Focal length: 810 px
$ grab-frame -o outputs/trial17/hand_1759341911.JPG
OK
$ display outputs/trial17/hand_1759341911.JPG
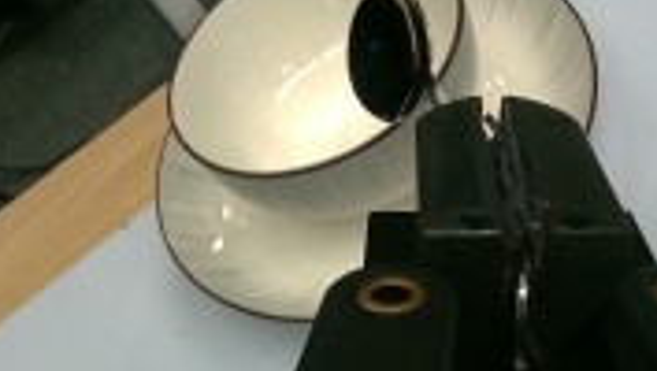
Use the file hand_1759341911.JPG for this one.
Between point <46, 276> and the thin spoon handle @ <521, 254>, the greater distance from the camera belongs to point <46, 276>.
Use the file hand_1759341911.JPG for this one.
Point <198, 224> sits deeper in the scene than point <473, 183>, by 230 millimeters.
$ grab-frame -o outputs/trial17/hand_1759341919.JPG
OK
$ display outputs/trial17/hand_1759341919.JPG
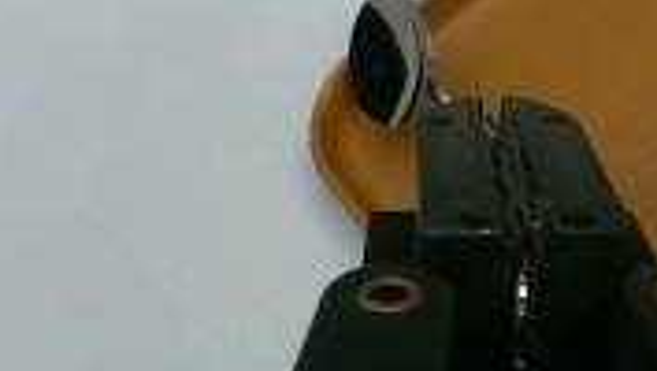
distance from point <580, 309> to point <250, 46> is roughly 222 millimeters
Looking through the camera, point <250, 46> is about 287 millimeters away.
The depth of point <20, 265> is 278 millimeters.
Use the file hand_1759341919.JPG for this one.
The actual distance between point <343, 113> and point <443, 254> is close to 165 millimeters.
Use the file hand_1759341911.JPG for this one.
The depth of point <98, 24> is 1724 millimeters.
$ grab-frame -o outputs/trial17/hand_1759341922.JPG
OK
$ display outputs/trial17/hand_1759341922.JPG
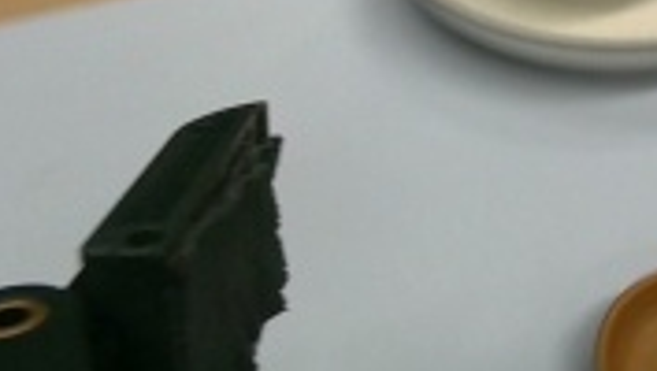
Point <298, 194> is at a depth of 286 millimeters.
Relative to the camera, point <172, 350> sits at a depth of 75 millimeters.
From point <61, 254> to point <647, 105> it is 215 millimeters.
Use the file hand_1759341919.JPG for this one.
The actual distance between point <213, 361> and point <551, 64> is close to 128 millimeters.
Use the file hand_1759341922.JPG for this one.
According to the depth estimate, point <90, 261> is 74 millimeters from the camera.
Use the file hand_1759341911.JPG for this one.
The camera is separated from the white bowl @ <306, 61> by 328 millimeters.
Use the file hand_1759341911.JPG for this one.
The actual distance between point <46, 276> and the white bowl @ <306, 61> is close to 178 millimeters.
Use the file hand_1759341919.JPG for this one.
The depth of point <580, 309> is 80 millimeters.
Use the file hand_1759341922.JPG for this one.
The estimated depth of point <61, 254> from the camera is 283 millimeters.
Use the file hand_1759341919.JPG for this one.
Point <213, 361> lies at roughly 229 millimeters from the camera.
